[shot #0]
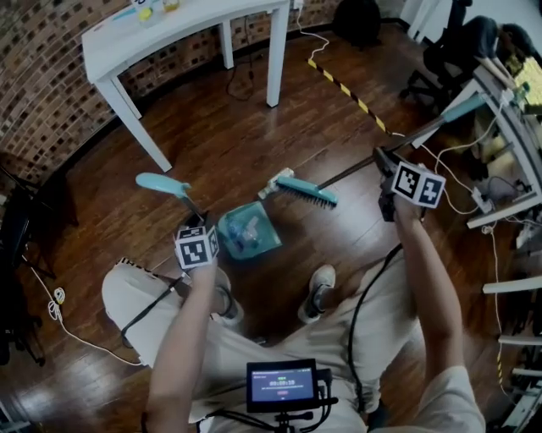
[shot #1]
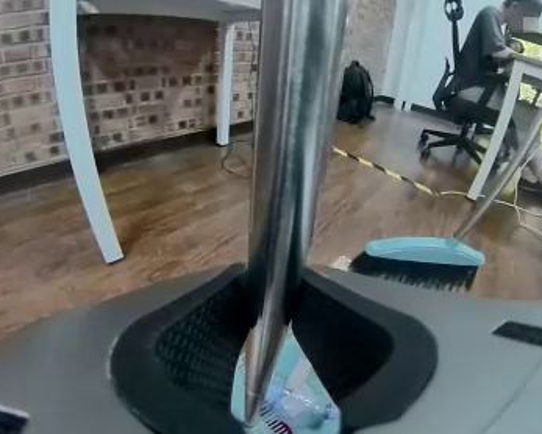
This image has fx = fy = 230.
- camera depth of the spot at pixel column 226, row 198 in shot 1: 0.9 m
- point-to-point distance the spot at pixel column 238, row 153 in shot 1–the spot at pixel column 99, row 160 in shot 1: 0.7 m
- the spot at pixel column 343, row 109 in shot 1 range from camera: 1.9 m
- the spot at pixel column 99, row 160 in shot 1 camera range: 0.9 m
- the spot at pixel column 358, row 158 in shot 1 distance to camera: 1.4 m
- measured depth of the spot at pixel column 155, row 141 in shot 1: 1.1 m
